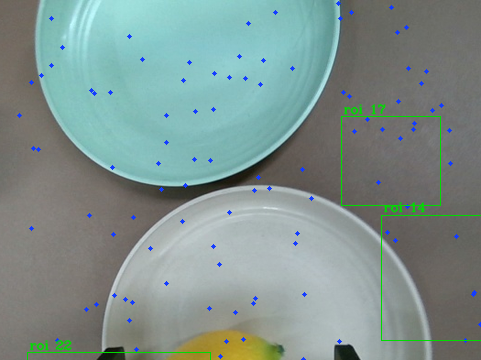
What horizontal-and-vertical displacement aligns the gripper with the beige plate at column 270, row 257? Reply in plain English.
Translate 22 mm right and 29 mm up.
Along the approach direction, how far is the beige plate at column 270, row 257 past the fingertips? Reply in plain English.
67 mm along the approach axis.
